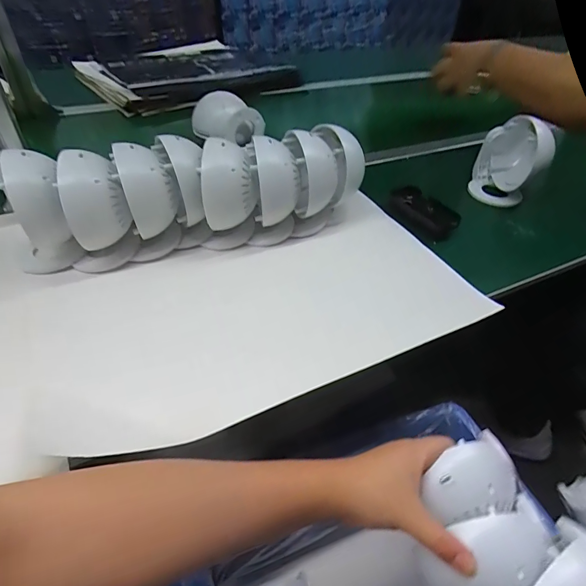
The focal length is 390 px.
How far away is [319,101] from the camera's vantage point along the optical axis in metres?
1.152

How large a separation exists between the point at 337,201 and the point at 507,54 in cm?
43.1

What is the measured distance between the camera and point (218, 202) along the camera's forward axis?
478mm

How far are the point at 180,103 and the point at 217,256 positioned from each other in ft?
1.981

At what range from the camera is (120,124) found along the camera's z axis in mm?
876

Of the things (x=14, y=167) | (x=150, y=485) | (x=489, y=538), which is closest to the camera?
(x=150, y=485)

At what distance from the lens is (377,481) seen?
1.006 feet

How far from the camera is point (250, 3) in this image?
1.967 metres

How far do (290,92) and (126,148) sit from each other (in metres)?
0.721

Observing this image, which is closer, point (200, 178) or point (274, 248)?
point (200, 178)

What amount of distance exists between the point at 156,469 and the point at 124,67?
1187 millimetres

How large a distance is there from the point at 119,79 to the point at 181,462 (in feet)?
3.908

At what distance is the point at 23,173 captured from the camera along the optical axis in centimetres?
42.3

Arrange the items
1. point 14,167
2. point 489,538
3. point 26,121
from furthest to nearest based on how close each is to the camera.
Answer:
point 26,121, point 14,167, point 489,538

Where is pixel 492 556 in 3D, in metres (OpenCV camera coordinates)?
(0.146, 0.193, 0.286)

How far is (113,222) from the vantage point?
445mm

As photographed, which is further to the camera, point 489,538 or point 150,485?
point 489,538

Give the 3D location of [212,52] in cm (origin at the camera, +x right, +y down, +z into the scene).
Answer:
(-26.0, -77.4, 125.8)

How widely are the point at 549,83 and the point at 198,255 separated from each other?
0.687 metres

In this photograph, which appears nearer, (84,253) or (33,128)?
(84,253)

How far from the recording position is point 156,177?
1.445 ft

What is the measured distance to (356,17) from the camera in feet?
7.502

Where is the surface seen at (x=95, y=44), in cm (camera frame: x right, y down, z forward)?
(-104.9, -132.0, 207.9)
